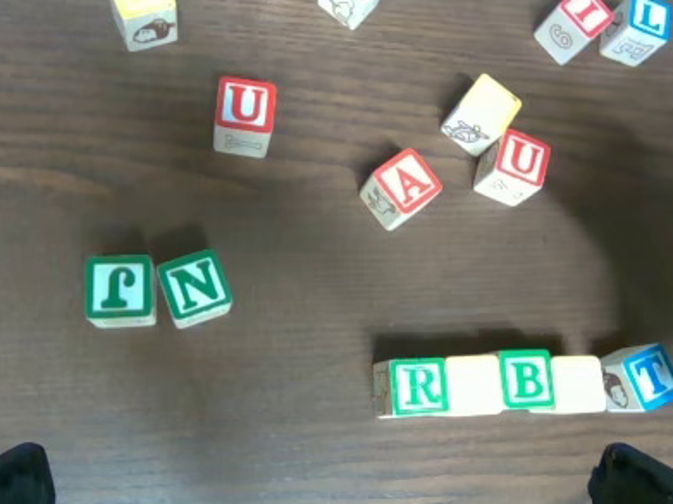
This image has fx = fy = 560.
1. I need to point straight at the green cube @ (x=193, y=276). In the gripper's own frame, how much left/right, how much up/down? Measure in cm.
Left 5.9 cm, down 4.5 cm
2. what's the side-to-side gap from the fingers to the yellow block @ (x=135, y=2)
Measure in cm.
Left 9.6 cm
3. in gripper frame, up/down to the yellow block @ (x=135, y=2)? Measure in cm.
Up 7.4 cm
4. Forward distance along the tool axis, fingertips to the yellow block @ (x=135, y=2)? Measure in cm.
About 25.7 cm
